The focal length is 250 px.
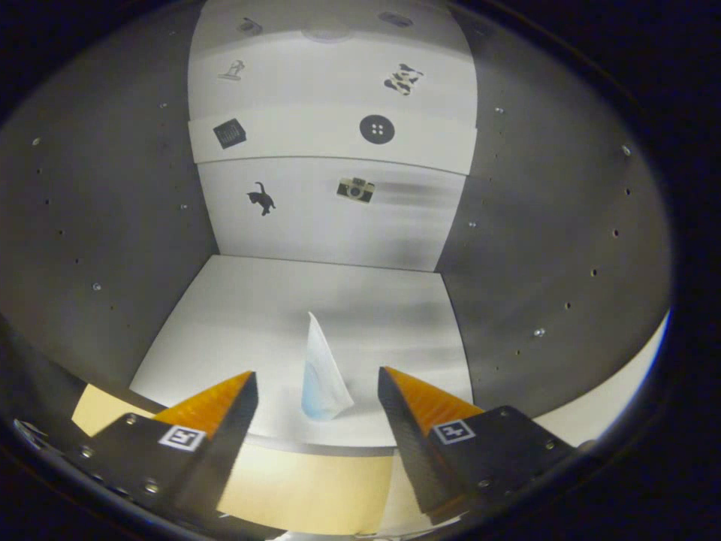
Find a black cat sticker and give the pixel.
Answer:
[262, 197]

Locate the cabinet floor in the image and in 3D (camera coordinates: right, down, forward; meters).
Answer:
(253, 315), at (-0.120, 0.058, 0.256)

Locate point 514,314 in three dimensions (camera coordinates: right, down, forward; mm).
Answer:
(132, 40, 177)

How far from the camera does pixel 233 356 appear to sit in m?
0.21

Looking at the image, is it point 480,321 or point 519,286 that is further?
point 480,321

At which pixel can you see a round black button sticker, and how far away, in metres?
(377, 128), 0.231 metres

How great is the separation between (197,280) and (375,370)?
0.853 ft

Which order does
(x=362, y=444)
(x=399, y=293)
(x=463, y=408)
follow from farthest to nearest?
(x=399, y=293), (x=362, y=444), (x=463, y=408)

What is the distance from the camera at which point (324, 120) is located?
0.22 m

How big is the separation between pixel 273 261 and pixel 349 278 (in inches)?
4.49

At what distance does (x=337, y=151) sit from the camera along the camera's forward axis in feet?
0.82

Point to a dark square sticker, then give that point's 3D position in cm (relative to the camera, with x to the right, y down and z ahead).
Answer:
[228, 133], at (-14.8, -19.4, 22.1)

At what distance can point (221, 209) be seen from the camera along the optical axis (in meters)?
0.29

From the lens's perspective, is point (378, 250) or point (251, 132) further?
point (378, 250)

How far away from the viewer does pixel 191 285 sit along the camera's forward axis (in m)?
0.27

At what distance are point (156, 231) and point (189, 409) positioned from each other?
22.5 cm

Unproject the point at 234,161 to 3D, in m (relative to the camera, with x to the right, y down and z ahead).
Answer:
(-0.149, -0.159, 0.248)

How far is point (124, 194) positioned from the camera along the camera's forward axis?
0.14m

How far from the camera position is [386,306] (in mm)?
293

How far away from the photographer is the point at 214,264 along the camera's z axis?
1.024 ft

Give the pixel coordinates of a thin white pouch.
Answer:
[323,376]

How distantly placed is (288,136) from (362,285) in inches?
9.02
